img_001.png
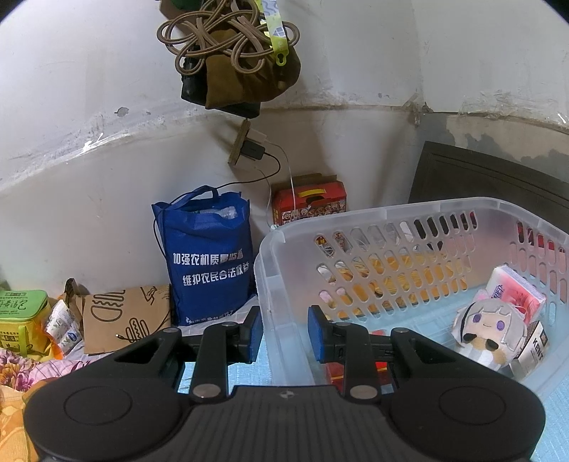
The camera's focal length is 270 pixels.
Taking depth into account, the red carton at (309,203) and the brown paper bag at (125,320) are 69.7cm apart.
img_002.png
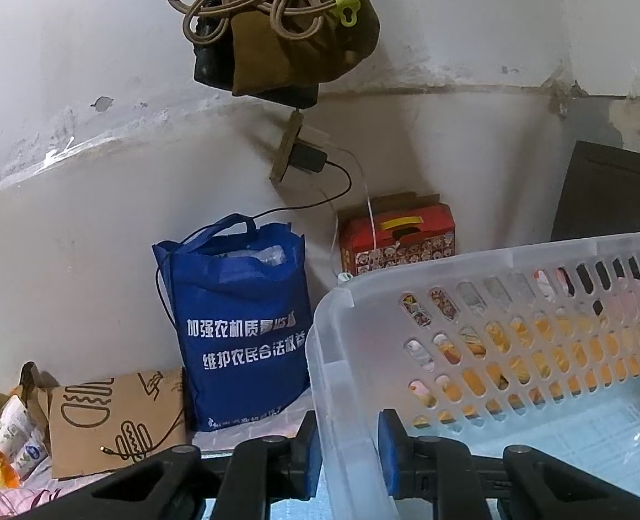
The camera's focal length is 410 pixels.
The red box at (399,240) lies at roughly 86.1cm from the camera.
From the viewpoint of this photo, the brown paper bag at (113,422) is 68.7cm away.
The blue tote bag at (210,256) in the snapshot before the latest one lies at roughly 66.8cm from the camera.
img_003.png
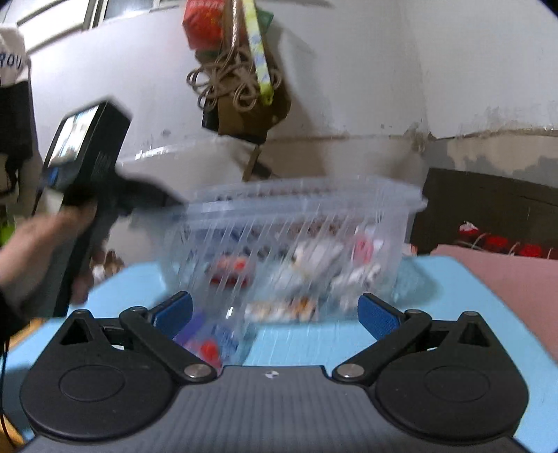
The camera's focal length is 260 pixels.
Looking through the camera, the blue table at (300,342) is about 21.9cm away.
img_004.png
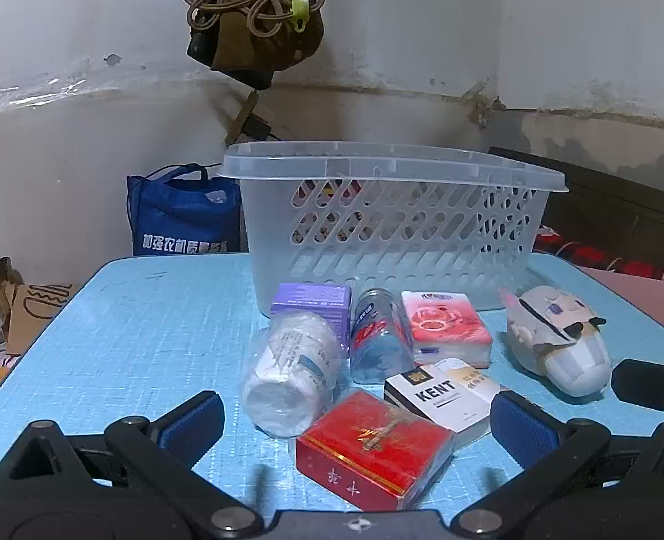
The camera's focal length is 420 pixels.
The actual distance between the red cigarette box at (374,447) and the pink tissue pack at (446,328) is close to 12.1cm.
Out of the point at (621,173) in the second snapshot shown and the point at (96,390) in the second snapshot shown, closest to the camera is the point at (96,390) in the second snapshot shown.
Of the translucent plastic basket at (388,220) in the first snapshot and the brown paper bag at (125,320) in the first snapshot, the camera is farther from the brown paper bag.
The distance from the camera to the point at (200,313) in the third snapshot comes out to 21.7cm.
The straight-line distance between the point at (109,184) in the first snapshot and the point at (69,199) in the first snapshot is 14.1cm.
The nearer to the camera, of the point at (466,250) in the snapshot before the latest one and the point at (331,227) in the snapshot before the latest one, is the point at (331,227) in the snapshot before the latest one.
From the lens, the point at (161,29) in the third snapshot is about 75.8cm away.
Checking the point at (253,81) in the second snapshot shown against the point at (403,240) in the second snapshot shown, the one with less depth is the point at (253,81) in the second snapshot shown.
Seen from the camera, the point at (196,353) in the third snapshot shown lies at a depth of 16.6cm.
